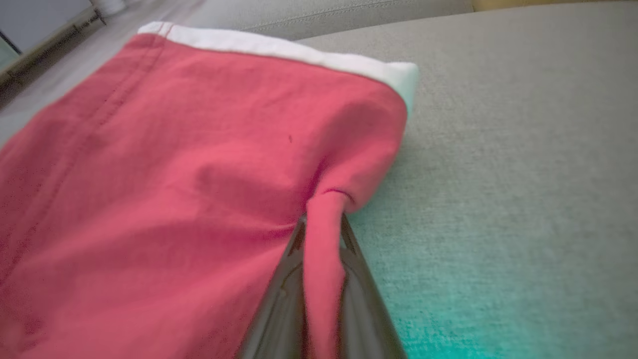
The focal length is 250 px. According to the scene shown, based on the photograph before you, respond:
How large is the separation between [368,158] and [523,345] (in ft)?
0.266

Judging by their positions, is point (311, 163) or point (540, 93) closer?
point (311, 163)

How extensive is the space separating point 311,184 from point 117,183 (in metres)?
0.079

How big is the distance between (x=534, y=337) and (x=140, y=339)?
126 millimetres

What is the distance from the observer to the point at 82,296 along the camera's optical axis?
87 mm

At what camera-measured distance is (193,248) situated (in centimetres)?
9.0

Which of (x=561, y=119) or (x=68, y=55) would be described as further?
(x=68, y=55)

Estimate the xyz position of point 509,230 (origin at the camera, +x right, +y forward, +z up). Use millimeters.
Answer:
(76, 97, -12)

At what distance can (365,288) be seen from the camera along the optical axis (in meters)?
0.064

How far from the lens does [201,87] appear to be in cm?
11.1

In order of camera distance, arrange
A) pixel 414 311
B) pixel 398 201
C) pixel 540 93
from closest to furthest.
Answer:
pixel 414 311, pixel 398 201, pixel 540 93

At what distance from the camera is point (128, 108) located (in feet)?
0.350

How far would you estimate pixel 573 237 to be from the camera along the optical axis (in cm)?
9.1

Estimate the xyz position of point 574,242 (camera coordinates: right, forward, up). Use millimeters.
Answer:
(98, 90, -16)

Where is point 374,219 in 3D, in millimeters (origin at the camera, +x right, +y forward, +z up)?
(24, 108, -9)

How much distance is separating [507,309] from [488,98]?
0.118 metres

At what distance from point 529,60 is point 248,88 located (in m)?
0.186

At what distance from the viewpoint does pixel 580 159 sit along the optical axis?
0.109 m

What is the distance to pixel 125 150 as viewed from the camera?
0.100 m

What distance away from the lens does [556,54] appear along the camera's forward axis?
0.162m

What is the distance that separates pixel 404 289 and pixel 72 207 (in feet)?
0.450

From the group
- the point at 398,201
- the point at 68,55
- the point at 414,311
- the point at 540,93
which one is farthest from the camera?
the point at 68,55
